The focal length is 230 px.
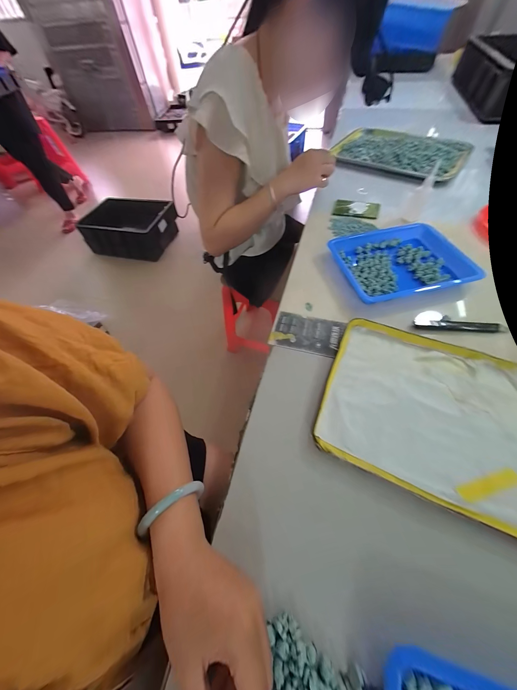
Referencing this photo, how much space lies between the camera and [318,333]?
0.355 metres

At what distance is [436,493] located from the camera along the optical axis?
235 mm

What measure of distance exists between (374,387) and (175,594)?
0.918 feet

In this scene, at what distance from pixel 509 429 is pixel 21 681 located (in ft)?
1.452

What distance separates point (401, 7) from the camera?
40.49 inches

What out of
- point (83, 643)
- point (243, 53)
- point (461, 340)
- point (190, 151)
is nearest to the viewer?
point (83, 643)

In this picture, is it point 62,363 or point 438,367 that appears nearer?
point 62,363

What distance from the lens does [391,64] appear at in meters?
1.159

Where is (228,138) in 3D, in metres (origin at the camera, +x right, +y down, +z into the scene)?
(-0.057, -0.395, 0.434)

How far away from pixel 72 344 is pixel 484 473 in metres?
0.423

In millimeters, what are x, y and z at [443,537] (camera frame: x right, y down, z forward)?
(181, 188, 222)

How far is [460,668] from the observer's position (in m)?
0.163

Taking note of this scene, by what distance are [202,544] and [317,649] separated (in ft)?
0.405

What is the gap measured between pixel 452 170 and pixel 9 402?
0.923 meters

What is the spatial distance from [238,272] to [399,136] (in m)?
0.641

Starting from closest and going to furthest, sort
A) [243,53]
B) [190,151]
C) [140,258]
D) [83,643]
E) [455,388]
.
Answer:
[83,643]
[455,388]
[243,53]
[190,151]
[140,258]

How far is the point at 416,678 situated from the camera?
6.61 inches

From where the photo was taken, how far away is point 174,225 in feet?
5.692

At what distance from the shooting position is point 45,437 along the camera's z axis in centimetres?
15.2

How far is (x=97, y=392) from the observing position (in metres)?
0.193

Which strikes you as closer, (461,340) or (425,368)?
(425,368)

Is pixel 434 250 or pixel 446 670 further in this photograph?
pixel 434 250

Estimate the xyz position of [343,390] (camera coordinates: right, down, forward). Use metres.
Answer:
(0.112, 0.059, 0.298)
